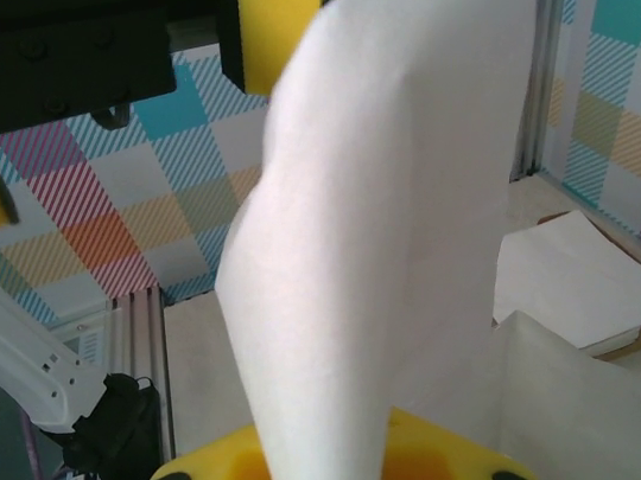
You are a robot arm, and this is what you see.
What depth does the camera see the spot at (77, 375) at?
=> It's 17.8 inches away.
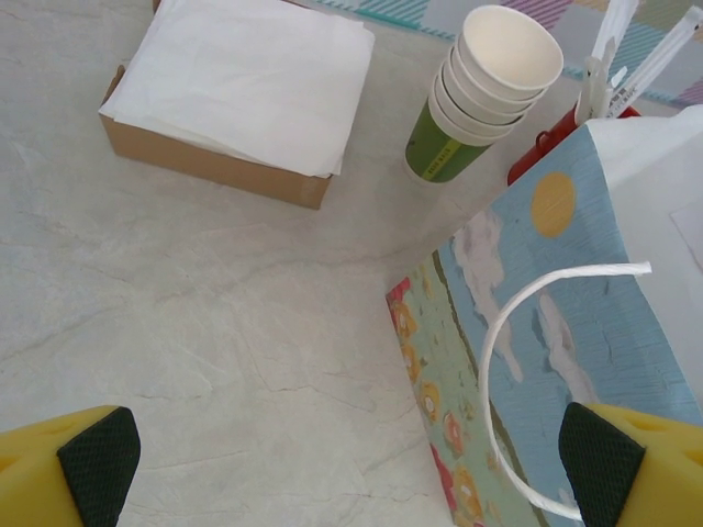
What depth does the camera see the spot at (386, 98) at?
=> It's 20.5 inches away.
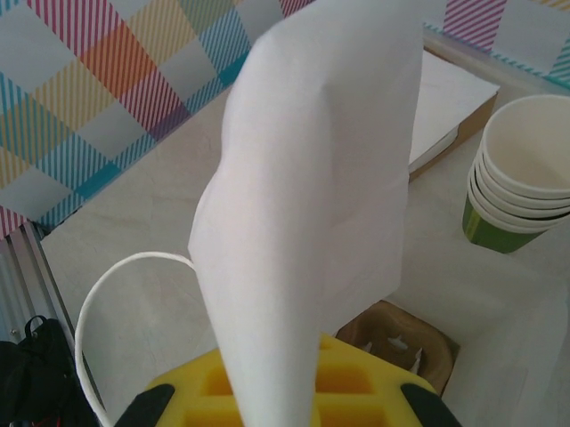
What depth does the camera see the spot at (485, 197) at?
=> It's 11.5 inches away.
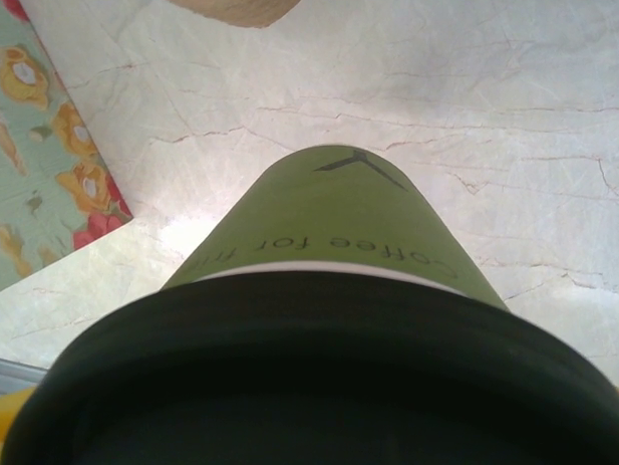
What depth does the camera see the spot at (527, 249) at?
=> It's 9.4 inches away.
